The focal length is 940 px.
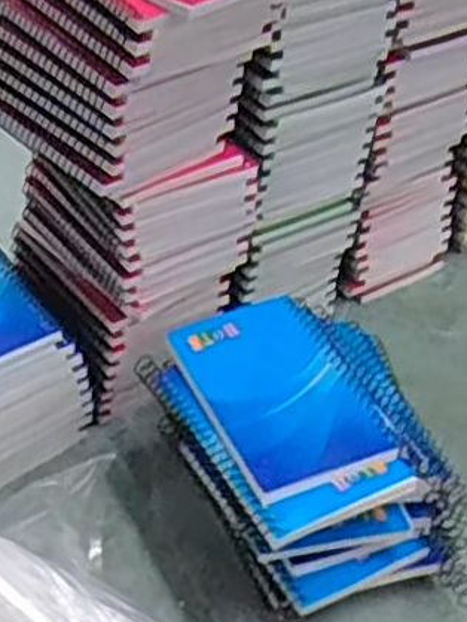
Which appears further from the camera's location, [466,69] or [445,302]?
[445,302]

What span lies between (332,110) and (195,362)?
0.573 feet

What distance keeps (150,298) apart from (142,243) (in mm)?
41

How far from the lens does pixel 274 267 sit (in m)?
0.63

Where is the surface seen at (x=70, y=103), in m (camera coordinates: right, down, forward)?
(-0.087, -0.110, 0.493)

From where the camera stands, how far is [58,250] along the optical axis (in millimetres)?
604

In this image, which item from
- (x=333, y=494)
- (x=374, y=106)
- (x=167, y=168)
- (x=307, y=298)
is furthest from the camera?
(x=307, y=298)

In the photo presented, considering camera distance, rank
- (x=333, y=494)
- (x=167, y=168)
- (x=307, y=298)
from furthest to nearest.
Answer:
(x=307, y=298), (x=167, y=168), (x=333, y=494)

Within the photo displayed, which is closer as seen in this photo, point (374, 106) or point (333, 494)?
point (333, 494)

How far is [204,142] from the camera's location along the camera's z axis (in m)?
0.53

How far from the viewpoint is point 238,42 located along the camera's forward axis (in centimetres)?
48.7

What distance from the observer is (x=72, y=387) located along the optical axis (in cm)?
56.9

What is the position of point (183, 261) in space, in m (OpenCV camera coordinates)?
(-0.030, -0.030, 0.558)

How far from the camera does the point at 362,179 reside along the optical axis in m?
0.64

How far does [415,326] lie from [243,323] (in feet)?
0.61

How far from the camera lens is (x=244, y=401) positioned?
507mm

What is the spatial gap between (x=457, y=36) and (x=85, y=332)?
0.999 ft

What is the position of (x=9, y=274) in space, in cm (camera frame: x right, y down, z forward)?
(-13.7, -2.2, 57.1)

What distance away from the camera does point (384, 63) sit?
1.897 ft

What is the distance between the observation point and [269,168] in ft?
1.89

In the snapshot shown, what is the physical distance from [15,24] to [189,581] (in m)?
0.33

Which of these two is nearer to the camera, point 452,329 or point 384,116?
point 384,116

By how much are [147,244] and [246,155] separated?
0.256 feet
